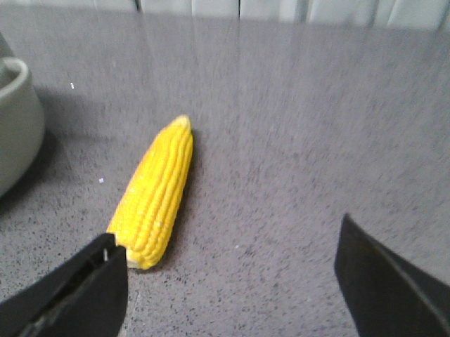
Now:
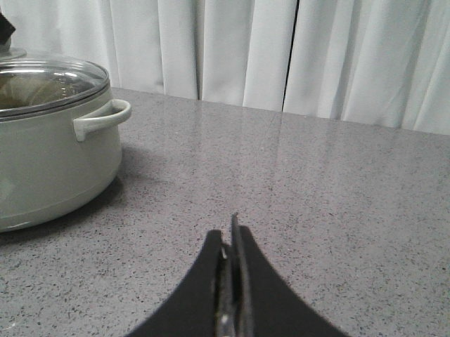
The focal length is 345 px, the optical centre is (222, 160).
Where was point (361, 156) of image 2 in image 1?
[329, 71]
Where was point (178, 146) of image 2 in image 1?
[118, 84]
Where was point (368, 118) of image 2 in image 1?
[336, 15]
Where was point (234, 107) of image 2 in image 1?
[182, 19]
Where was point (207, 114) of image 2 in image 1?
[149, 31]
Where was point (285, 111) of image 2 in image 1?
[242, 16]
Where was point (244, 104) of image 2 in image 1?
[193, 13]
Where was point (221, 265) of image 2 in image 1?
on the gripper
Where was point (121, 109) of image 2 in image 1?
[18, 71]
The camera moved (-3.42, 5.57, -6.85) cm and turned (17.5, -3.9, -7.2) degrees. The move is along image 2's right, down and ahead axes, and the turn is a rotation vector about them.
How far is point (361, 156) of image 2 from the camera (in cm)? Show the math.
Same point in image 1: (329, 71)
Lens distortion: small
With the camera's turn undone = (329, 71) rotated by (-17.5, 3.9, 7.2) degrees = (356, 193)
Disparity in y = 193 - 156 = 37 px
Pixels from centre = 193 - 160 = 33 px
Depth = (focal length · move down - pixels from centre · move ahead) / disparity = (345 · 5.57 - 33 · (-6.85)) / 37 = (1921.65 - (-226.05)) / 37 = 2147.7 / 37 = 58.0 cm
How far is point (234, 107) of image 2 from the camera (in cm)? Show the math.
Same point in image 1: (182, 19)
Lens distortion: small
With the camera's turn undone = (182, 19) rotated by (-17.5, 3.9, 7.2) degrees = (218, 129)
Disparity in y = 129 - 107 = 22 px
Pixels from centre = 129 - 160 = -31 px
Depth = (focal length · move down - pixels from centre · move ahead) / disparity = (345 · 5.57 - (-31) · (-6.85)) / 22 = (1921.65 - 212.35) / 22 = 1709.3 / 22 = 77.7 cm
